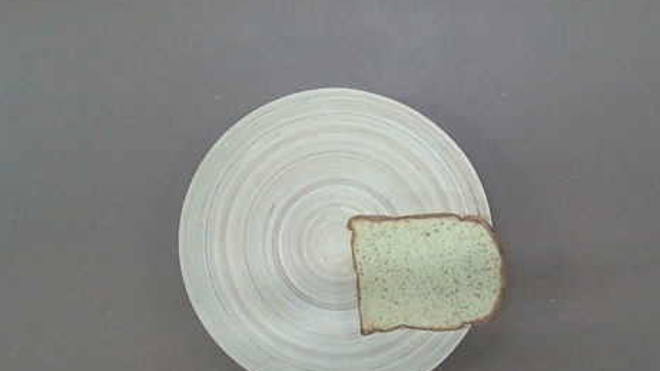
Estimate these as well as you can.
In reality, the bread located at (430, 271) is 5.5 inches wide.
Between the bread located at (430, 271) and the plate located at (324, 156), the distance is 5.9 inches.
